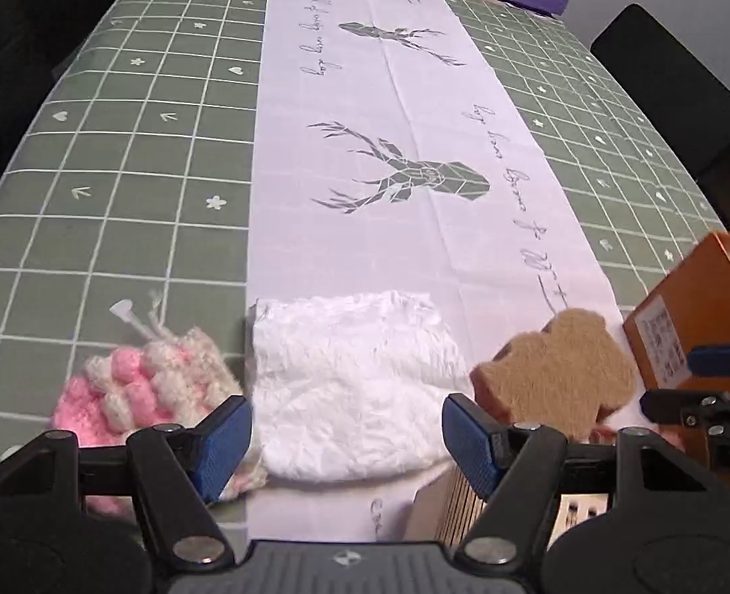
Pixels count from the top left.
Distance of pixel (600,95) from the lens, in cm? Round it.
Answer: 66 centimetres
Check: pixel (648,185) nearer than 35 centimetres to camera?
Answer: No
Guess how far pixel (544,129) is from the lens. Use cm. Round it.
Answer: 53 centimetres
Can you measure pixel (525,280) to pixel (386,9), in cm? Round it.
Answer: 49 centimetres
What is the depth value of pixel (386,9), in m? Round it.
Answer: 0.63 metres
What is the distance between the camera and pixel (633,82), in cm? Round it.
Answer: 76 centimetres
